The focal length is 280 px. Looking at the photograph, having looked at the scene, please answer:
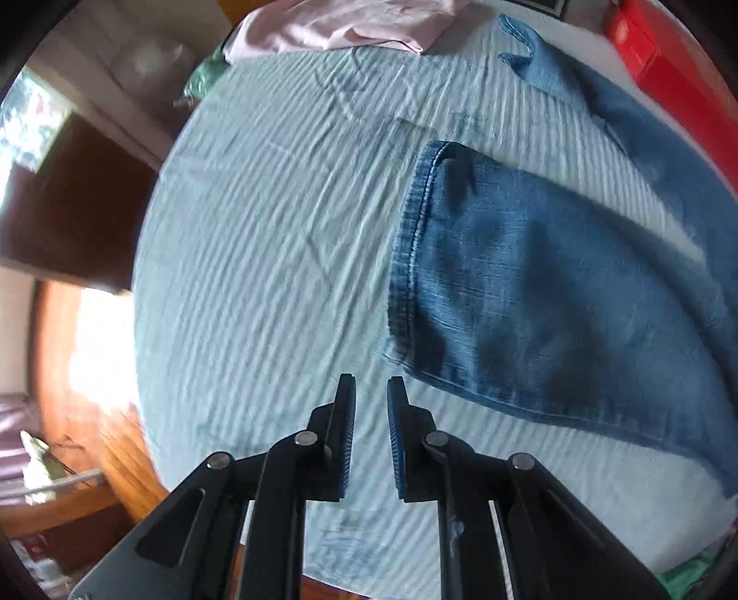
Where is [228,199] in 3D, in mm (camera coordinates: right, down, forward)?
(-105, -82, 183)

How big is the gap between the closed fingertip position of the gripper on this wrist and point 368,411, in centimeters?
3.1

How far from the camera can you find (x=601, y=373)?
13.1cm

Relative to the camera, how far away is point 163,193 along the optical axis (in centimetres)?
19.7

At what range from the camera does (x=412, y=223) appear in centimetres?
15.6

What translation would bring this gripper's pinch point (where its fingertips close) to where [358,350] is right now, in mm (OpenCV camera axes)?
(-5, -12, 27)

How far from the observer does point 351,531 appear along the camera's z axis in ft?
0.47

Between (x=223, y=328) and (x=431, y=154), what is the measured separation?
0.573 ft

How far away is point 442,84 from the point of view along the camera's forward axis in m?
0.18

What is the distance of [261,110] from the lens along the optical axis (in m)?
0.19

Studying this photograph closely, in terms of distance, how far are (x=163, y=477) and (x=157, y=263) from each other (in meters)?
0.18

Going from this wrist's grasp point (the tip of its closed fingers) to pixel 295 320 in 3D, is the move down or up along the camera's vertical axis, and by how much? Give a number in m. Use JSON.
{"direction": "up", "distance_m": 0.028}

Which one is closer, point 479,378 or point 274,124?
point 479,378

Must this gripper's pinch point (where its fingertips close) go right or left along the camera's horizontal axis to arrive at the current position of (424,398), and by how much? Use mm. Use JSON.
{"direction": "right", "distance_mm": 31}

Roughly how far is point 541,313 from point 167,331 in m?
0.25

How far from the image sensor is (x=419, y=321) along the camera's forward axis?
0.15m

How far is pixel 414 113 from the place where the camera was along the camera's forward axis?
6.88 inches

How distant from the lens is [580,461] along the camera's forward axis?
139mm

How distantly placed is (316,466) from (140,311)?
21.2 cm

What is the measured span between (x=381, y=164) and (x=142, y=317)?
0.22m

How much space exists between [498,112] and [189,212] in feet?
0.86

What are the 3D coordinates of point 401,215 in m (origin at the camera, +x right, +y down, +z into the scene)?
(0.019, -0.054, 0.159)

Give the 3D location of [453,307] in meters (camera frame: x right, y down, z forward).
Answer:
(0.045, -0.001, 0.146)

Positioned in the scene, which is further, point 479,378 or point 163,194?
point 163,194
